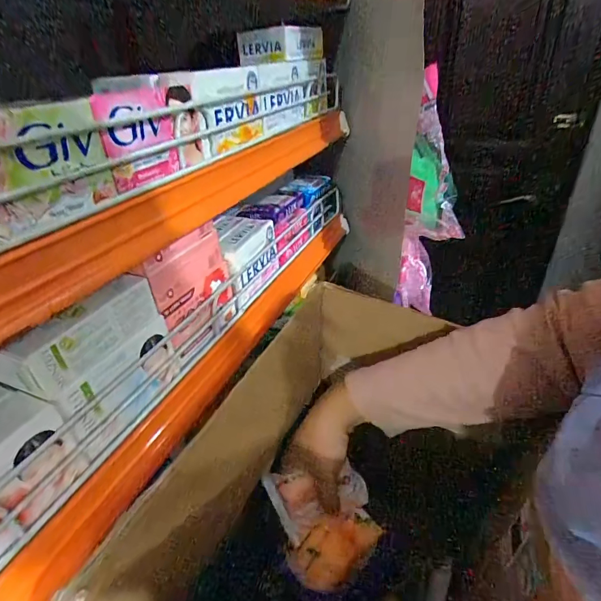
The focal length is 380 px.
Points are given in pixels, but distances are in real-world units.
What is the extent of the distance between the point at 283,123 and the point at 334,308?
0.667 feet

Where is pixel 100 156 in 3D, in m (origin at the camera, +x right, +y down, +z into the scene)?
(-0.113, -0.082, 0.216)

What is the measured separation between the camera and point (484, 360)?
1.074 feet

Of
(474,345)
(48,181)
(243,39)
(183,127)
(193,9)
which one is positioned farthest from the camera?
(243,39)

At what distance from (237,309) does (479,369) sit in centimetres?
23.3

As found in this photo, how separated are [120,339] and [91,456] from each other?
8.0 centimetres

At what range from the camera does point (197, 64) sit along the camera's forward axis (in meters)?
0.440

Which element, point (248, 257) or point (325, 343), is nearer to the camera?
point (248, 257)

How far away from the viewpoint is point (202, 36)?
0.400 metres

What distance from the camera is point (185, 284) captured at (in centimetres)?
31.7

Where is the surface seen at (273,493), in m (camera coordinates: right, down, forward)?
(-0.028, 0.201, 0.399)

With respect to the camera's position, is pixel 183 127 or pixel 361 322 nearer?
pixel 183 127

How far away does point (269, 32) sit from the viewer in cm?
40.4

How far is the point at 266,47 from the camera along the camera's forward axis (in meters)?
0.424

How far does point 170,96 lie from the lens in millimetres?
260

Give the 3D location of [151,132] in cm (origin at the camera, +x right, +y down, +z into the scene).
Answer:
(-9.7, -11.0, 25.0)

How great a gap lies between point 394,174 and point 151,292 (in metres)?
0.467

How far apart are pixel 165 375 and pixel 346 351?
0.698 ft

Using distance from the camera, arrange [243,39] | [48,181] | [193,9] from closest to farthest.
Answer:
[48,181]
[193,9]
[243,39]

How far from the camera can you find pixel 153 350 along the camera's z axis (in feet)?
0.937

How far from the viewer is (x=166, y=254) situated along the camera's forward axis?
29.1 cm

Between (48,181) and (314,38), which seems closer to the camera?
(48,181)

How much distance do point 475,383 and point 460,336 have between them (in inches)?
1.80
